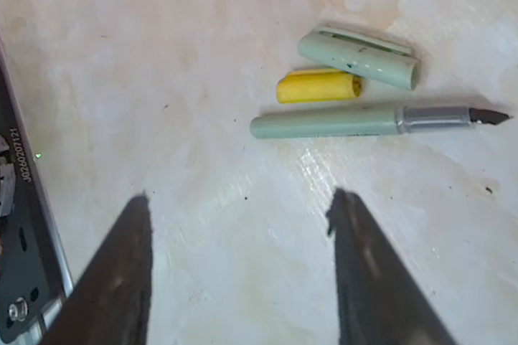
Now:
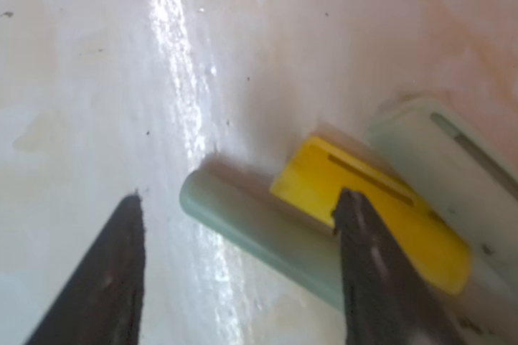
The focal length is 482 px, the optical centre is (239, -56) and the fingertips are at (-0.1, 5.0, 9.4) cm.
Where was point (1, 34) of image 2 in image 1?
[166, 119]
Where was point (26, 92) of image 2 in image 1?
[183, 139]
